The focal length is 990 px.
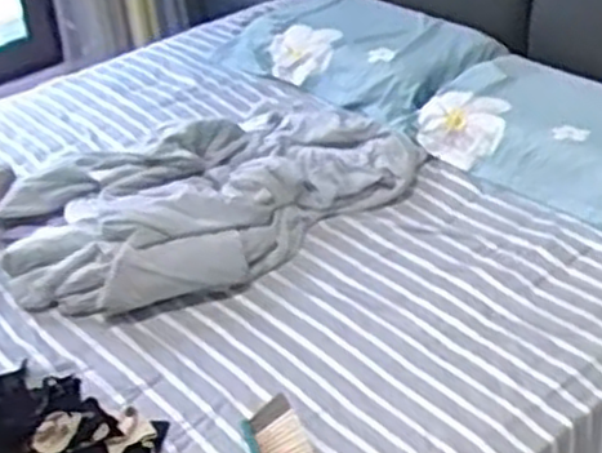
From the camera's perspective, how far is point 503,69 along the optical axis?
2.320m

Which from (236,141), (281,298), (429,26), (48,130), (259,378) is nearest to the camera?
(259,378)

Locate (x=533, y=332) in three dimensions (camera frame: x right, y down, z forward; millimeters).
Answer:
(394, 179, 1644)

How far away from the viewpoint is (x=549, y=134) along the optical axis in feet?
6.560

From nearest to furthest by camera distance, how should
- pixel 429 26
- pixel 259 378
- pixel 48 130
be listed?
1. pixel 259 378
2. pixel 429 26
3. pixel 48 130

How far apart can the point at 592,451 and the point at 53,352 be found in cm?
92.4

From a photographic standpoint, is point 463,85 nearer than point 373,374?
No

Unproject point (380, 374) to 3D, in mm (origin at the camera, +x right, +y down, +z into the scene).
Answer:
(129, 240, 1581)

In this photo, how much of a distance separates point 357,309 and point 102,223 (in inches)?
21.66

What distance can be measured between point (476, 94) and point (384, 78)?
259 mm

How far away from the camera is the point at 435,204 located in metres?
2.023

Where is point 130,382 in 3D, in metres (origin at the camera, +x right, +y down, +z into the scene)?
(-0.290, 0.268, 1.704)

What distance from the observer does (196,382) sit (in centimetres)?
164.9

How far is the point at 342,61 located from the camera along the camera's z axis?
2489 millimetres

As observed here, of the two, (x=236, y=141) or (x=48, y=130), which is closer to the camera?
(x=236, y=141)

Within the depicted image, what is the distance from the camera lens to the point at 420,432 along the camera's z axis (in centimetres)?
144.6

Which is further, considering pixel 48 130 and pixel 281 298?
pixel 48 130

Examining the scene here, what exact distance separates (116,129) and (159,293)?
0.945 m

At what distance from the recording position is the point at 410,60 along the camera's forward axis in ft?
7.594

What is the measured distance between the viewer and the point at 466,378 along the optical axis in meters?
1.545

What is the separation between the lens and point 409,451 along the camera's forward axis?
4.686 ft

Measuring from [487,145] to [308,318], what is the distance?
0.594 m

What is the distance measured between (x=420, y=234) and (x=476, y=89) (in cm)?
44.3
